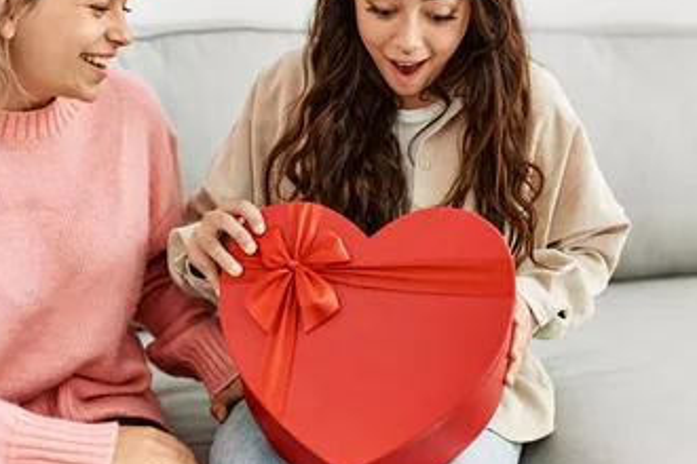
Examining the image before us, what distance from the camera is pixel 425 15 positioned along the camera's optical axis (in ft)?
4.32

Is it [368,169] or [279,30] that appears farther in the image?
[279,30]

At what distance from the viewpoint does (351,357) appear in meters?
1.22

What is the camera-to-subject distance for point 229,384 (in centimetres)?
136

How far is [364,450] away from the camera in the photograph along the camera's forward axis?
1166 millimetres

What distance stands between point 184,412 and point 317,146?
0.37 metres

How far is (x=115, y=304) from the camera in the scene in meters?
1.33

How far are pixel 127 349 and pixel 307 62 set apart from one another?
395 mm

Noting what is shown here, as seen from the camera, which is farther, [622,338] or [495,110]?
[622,338]

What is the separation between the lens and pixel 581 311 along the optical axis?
1.41 metres

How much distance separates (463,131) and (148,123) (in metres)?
0.36

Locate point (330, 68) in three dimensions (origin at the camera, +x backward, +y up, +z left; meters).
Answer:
(-1.42, 0.19, 0.02)

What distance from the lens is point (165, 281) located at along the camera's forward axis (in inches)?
56.6

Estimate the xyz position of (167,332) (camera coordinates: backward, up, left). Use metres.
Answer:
(-1.43, -0.12, 0.21)

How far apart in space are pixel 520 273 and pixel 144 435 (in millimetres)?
473

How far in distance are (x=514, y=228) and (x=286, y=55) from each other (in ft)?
1.16

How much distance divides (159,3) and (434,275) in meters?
0.86

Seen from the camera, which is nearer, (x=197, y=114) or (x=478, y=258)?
(x=478, y=258)

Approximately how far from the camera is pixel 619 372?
5.09 feet

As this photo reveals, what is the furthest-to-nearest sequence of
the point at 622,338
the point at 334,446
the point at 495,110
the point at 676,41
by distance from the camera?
the point at 676,41 > the point at 622,338 > the point at 495,110 > the point at 334,446

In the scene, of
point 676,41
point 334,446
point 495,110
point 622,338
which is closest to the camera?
point 334,446

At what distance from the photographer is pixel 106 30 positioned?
1.24 m

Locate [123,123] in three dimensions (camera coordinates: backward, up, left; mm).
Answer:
(-1354, 119, 246)
